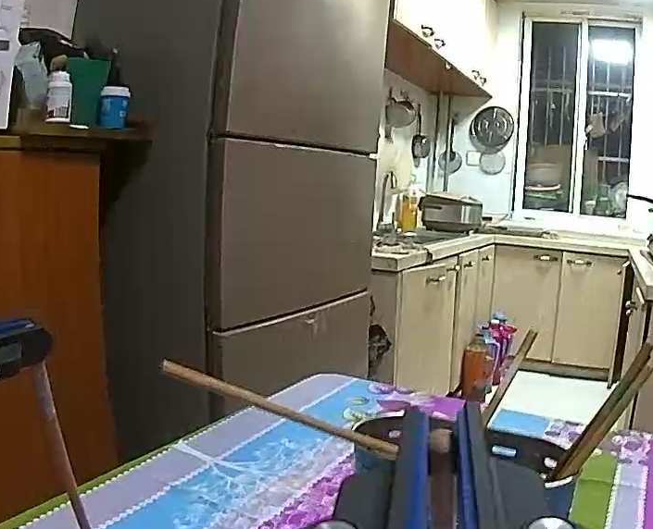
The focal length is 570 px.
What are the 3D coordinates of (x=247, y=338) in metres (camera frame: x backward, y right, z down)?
(-1.096, -0.155, 0.142)

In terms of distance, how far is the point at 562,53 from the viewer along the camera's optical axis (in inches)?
131.16

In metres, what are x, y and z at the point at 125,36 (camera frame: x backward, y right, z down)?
(-1.151, -0.470, -0.504)

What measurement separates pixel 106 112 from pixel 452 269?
1.75 m

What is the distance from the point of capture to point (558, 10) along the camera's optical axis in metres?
3.27

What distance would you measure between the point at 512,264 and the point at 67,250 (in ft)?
8.61

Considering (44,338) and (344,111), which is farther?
(344,111)

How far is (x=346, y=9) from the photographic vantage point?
1.23m

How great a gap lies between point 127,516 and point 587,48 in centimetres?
372.9

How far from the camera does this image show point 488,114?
3.48m

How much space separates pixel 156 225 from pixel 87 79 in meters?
0.32

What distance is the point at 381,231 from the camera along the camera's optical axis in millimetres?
2728

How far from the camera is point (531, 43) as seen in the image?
3418mm

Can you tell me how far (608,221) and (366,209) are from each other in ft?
8.22

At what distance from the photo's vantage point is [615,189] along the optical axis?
10.737ft

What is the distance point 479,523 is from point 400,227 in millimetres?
3051

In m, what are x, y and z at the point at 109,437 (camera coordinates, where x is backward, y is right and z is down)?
(-1.114, -0.476, 0.356)

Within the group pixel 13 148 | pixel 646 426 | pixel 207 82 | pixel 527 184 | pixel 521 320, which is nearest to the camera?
pixel 13 148

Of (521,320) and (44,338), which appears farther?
(521,320)

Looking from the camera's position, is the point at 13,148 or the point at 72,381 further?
the point at 72,381

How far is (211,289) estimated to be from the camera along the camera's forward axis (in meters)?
1.04

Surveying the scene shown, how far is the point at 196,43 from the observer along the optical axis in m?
1.02

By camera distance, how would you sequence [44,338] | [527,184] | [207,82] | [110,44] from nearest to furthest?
1. [44,338]
2. [207,82]
3. [110,44]
4. [527,184]
